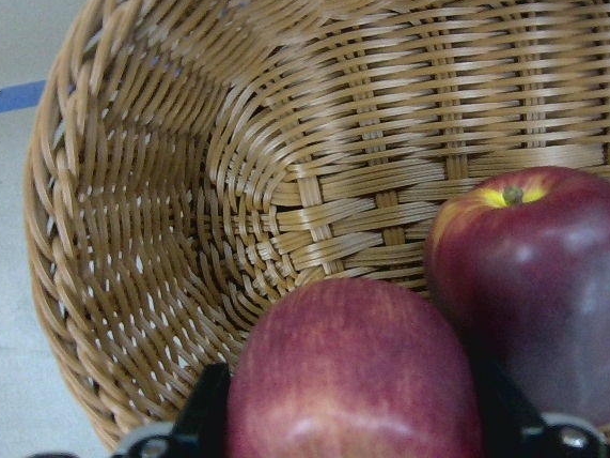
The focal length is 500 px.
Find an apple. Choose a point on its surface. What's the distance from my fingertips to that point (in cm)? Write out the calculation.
Where the fingertips would meet: pixel (348, 381), depth ≈ 16.0 cm
Apple: pixel (353, 369), depth ≈ 12.6 cm
Ahead = object depth - fingertip depth = 12.6 - 16.0 = -3.4 cm
Right of the fingertips ≈ -0.1 cm
Down from the fingertips ≈ -1.5 cm
Distance = √(ahead² + right² + down²) = √((-3.4)² + (-0.1)² + (-1.5)²) = 3.7 cm
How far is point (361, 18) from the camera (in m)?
0.200
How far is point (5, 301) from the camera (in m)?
0.227
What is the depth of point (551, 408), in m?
0.154
